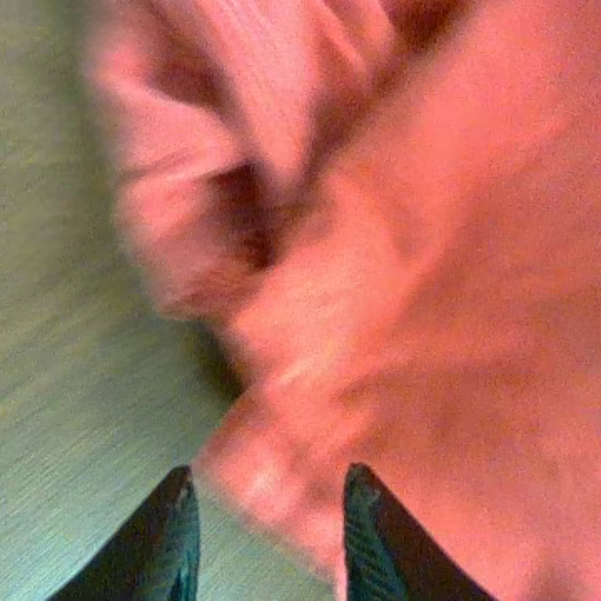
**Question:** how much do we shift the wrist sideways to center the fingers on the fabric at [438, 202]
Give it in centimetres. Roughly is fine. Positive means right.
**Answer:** +5

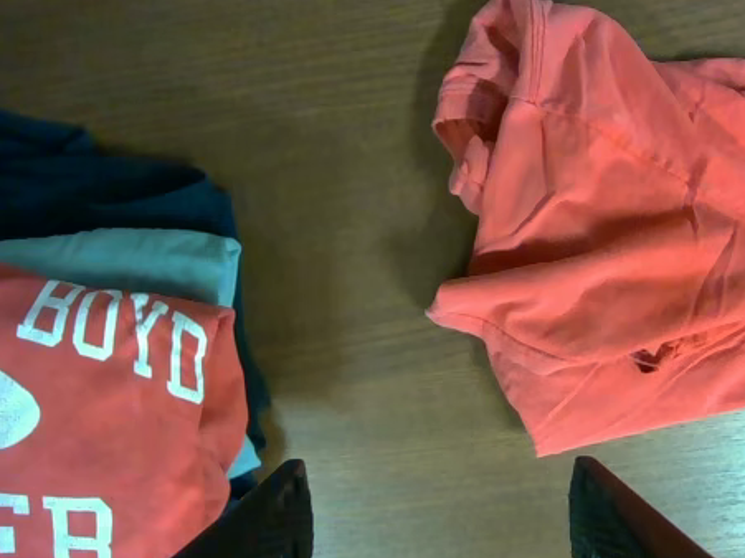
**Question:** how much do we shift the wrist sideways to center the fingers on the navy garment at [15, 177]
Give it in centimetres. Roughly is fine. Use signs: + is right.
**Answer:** -26

